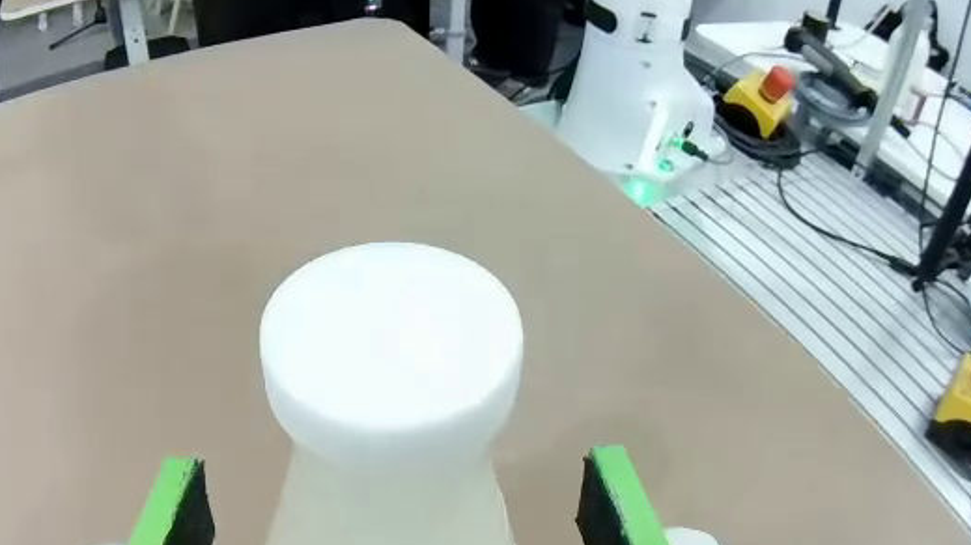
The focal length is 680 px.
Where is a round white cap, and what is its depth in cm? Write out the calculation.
Position in the image: (389, 342)
Endpoints: (263, 363), (522, 340)
Size in pixels = sqrt((522 - 263)^2 + (363 - 340)^2) = 260 px
Actual size: about 4.7 cm
Distance from the camera = focal length * actual size / size in pixels = 680 * 4.7 / 260 = 12.3 cm
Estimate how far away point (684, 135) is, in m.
0.71
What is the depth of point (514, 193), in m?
0.46
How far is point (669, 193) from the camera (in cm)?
69.8
